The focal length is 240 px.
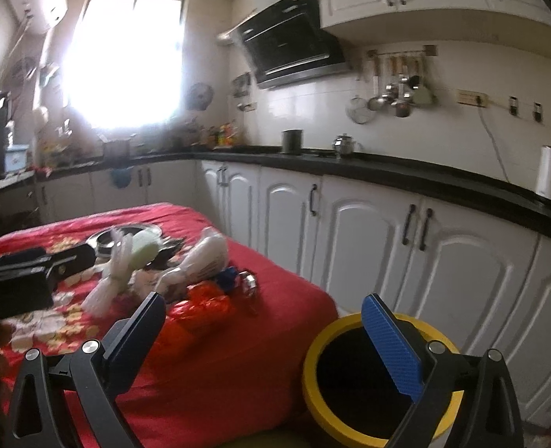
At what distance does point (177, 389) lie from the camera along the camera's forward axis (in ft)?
0.629

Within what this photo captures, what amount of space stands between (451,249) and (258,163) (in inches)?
36.85

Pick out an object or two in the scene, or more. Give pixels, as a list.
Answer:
- yellow-rimmed bin [345,415]

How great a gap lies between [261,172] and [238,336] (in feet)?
3.275

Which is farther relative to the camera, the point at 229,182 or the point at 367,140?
the point at 229,182

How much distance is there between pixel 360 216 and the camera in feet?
2.630

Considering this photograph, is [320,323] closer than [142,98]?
Yes

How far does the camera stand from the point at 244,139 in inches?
87.46

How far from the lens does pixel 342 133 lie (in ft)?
4.641

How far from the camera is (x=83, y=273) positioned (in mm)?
338

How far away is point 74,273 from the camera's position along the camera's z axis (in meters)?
0.116

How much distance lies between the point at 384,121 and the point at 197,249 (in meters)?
1.270

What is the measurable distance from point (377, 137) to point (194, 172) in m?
1.360

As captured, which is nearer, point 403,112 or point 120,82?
point 403,112

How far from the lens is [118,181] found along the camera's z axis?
4.628ft

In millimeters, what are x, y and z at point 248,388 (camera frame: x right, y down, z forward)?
(-29, 189, 231)

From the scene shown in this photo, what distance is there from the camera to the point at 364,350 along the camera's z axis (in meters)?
0.400

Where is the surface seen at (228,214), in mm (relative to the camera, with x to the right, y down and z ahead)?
(-300, -61, 1538)
